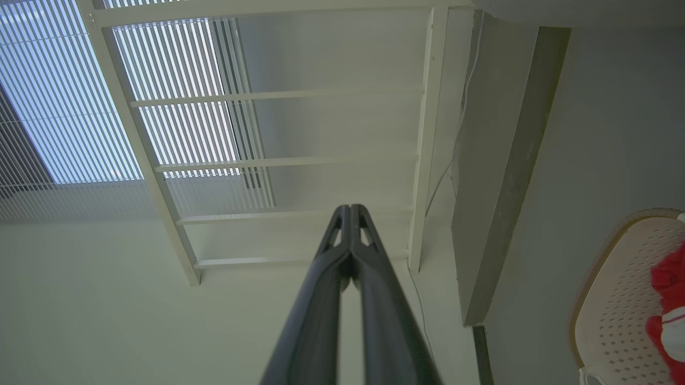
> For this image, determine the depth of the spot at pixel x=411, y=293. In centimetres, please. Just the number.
94.9
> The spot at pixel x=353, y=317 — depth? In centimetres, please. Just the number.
92.6
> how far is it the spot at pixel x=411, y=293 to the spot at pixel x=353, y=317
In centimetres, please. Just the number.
22.7
